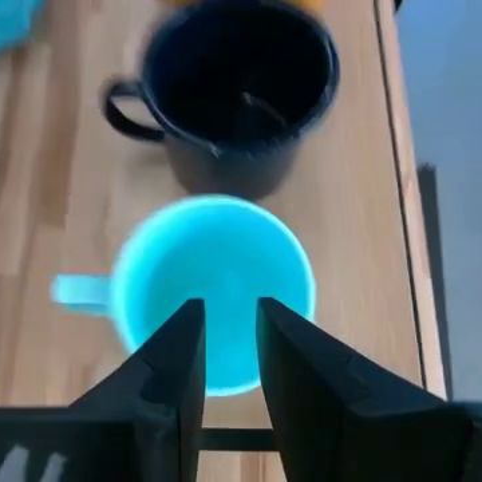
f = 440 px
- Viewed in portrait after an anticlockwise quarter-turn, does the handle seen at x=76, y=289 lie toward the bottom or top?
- bottom
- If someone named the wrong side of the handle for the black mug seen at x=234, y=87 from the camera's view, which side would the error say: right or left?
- left
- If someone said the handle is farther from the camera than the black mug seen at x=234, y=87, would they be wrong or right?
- wrong
